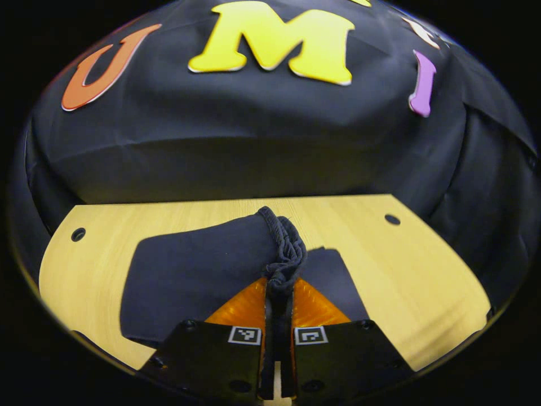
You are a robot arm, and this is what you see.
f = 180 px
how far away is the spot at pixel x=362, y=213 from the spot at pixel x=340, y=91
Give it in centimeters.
~34.2 centimeters.
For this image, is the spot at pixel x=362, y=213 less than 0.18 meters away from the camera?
No.
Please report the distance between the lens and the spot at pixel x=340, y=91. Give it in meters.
~0.299 meters.
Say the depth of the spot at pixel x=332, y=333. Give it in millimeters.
~61 millimeters.
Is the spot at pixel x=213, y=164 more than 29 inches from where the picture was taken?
No.
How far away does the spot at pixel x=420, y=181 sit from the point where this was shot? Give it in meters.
~0.521 meters.
